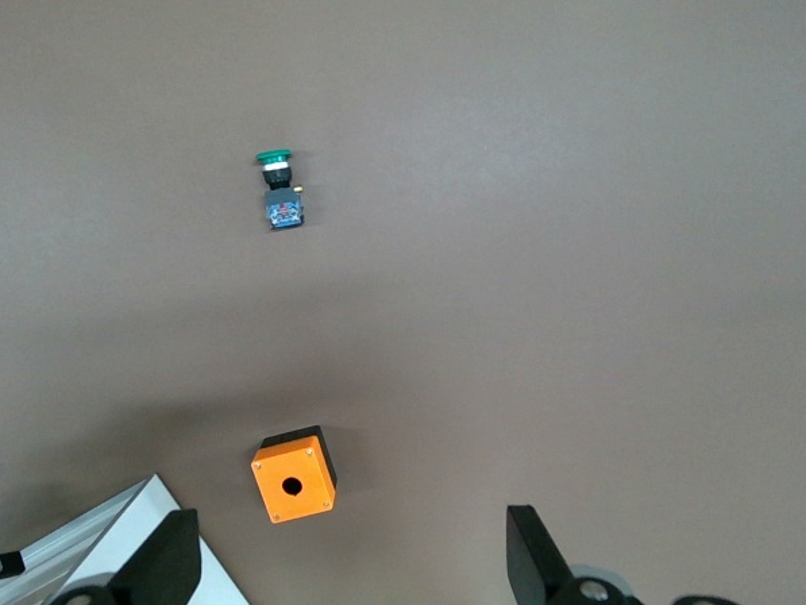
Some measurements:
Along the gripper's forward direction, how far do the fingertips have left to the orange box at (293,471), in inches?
15.5 in.
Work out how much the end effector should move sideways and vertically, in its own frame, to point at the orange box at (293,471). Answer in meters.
0.088 m left; 0.146 m down.
